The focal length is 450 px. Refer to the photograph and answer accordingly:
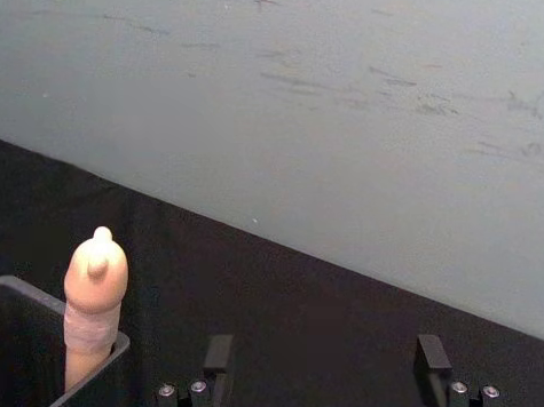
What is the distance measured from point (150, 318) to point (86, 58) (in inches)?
11.56

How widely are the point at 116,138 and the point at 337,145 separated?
0.261 m

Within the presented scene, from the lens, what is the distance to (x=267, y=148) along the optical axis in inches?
16.84

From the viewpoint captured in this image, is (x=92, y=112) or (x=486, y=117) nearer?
(x=486, y=117)

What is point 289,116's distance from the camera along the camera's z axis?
0.404 metres

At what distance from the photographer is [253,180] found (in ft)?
1.471

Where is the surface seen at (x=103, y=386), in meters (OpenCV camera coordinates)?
(-0.054, 0.059, 0.148)

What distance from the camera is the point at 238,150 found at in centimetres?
44.4

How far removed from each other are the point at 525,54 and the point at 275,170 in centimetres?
22.9

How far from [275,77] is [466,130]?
167 mm

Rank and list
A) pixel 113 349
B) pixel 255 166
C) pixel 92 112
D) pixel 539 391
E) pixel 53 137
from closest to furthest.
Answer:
pixel 113 349 < pixel 539 391 < pixel 255 166 < pixel 92 112 < pixel 53 137

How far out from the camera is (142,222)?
45.7 cm

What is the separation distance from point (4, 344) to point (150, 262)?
0.230m

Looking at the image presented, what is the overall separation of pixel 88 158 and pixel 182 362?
0.311m

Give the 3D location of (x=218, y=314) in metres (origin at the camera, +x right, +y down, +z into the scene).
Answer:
(-0.043, 0.090, 0.369)

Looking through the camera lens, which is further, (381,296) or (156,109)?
(156,109)

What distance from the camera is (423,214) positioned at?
379 millimetres

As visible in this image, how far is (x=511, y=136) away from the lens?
1.061ft

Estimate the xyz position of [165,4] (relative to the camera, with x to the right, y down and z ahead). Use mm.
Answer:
(-97, -183, 420)

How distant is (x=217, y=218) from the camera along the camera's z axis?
486 millimetres

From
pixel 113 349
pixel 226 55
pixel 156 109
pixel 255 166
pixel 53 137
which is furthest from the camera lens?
pixel 53 137

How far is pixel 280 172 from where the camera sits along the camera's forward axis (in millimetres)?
431

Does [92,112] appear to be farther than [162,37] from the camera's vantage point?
Yes
